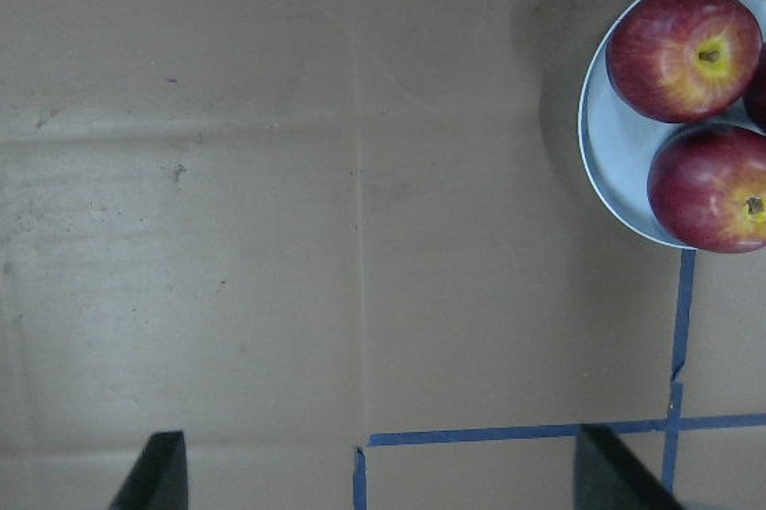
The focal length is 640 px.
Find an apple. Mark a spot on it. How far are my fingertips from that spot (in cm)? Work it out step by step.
Where the fingertips would meet: pixel (376, 445), depth ≈ 16.0 cm
Apple: pixel (681, 56), depth ≈ 34.7 cm
Forward = object depth − fingertip depth = 34.7 − 16.0 = 18.7 cm
Right of the fingertips ≈ 18.1 cm
Down from the fingertips ≈ -14.5 cm
Total distance = √(forward² + right² + down²) = √(18.7² + 18.1² + (-14.5)²) = 29.8 cm
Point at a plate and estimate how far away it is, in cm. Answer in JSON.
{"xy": [621, 141], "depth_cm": 42.0}
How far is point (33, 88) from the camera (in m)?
0.410
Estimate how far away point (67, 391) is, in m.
0.456
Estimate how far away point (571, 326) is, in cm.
45.5
